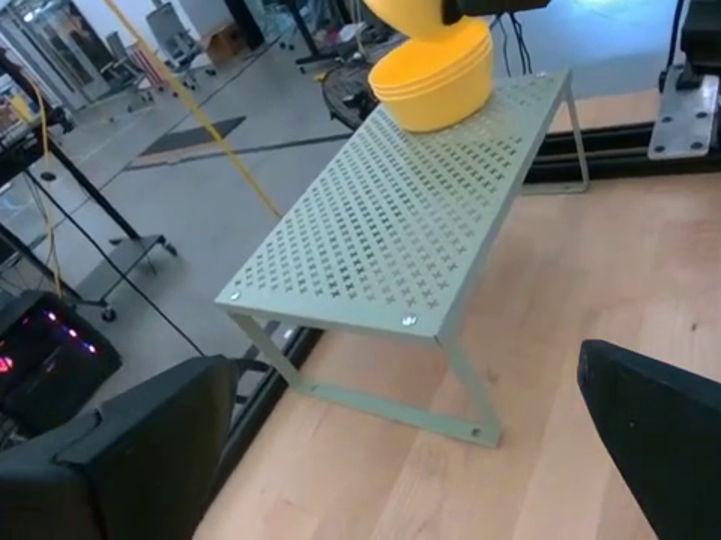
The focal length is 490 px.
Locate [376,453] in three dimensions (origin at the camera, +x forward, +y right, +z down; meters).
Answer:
(0.395, 0.013, 0.150)

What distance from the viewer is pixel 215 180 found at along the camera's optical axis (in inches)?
137.71

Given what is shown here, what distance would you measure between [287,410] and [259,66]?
17.414 feet

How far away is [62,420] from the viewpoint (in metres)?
2.13

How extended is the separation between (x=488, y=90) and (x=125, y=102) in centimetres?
581.4

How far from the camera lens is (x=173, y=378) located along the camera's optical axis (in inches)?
3.43

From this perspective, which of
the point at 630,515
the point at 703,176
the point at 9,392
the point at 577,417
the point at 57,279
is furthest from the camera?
the point at 57,279

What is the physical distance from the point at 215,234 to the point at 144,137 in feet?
9.93

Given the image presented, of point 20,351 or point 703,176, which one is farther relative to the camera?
point 20,351

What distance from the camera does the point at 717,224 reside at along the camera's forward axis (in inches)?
16.23

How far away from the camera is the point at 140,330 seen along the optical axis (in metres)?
2.43

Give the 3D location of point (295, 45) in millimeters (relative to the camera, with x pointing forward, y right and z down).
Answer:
(4946, -663, -2282)

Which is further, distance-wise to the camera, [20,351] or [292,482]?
[20,351]

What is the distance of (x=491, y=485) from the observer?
0.34 metres

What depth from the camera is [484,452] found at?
1.169 feet

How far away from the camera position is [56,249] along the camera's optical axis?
3.53 meters

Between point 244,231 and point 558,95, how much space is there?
2.44 m

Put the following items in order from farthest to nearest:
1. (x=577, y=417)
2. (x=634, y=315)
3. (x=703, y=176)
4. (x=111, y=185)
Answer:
(x=111, y=185), (x=703, y=176), (x=634, y=315), (x=577, y=417)

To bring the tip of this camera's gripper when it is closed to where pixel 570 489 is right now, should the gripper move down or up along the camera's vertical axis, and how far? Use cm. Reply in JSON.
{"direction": "down", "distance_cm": 12.3}

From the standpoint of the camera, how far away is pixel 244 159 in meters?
3.60

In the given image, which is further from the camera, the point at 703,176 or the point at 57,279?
the point at 57,279

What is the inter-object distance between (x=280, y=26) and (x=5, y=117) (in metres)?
3.46

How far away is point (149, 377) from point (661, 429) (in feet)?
7.57

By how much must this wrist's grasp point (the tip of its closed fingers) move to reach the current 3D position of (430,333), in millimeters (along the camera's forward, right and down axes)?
(170, 30, 17)

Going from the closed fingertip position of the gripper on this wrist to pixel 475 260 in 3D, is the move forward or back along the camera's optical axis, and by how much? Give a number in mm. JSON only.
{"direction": "forward", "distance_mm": 201}

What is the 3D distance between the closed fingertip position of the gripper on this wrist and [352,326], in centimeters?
21.0

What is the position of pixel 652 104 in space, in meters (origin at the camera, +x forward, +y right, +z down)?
(0.558, 0.336, -0.191)
